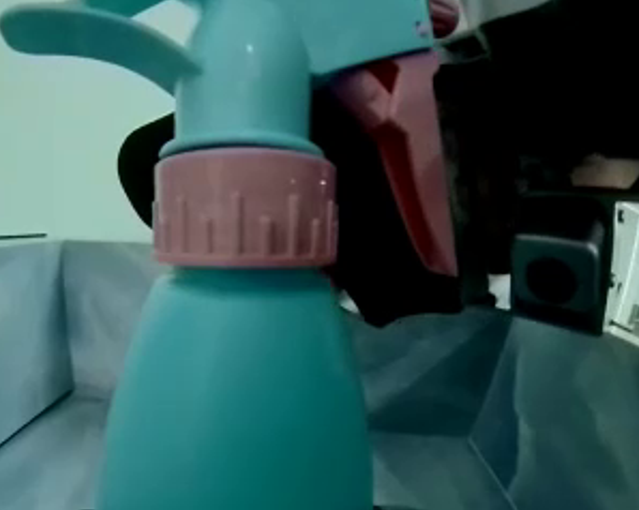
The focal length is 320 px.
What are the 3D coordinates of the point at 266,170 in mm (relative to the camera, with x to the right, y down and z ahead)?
(-8, -14, 53)

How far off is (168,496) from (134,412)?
0.016 meters

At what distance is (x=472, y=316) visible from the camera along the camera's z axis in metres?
0.236

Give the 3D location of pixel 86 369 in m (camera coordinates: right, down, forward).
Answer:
(-0.195, 0.089, 0.215)

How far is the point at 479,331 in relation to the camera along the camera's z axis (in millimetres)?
237

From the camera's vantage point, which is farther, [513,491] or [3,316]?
[513,491]

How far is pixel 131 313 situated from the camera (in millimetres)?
216

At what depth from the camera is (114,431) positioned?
0.045 metres

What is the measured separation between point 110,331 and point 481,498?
0.300 m

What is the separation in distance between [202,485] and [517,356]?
24.5 cm

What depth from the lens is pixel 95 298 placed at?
21.2 cm

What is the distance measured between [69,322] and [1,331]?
0.073 metres

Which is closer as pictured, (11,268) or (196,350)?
(196,350)

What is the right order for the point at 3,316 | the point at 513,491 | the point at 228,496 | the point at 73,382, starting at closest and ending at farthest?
the point at 228,496
the point at 3,316
the point at 513,491
the point at 73,382

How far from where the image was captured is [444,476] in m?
0.192

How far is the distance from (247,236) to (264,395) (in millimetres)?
25

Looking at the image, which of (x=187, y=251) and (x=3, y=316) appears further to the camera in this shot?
(x=3, y=316)

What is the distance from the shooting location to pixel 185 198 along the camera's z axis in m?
0.051

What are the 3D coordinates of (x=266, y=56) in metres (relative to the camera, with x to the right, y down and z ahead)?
(-0.008, -0.037, 0.058)

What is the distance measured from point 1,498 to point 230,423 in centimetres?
19.1

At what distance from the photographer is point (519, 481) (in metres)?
0.174

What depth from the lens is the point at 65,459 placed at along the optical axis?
0.135m

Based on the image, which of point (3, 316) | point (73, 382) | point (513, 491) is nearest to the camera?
point (3, 316)
